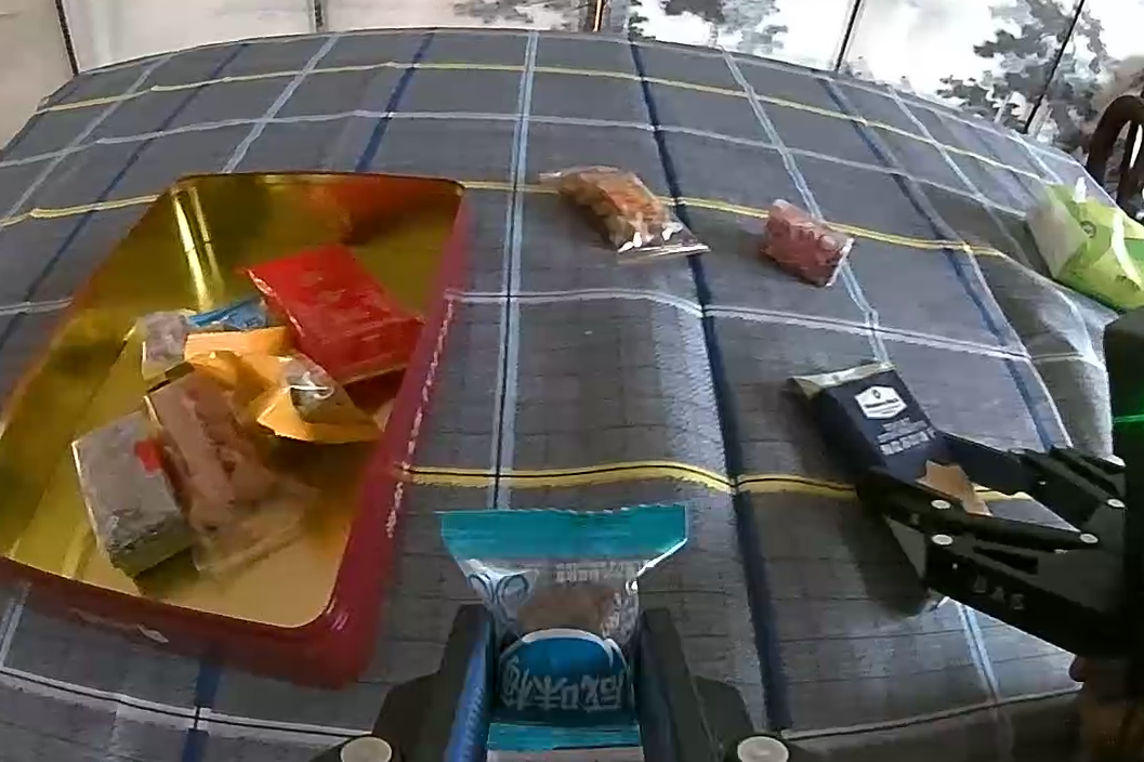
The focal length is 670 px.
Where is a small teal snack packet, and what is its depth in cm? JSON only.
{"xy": [554, 575], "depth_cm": 12.4}
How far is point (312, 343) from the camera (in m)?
0.27
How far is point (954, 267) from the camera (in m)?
0.41
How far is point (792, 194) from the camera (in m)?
0.44
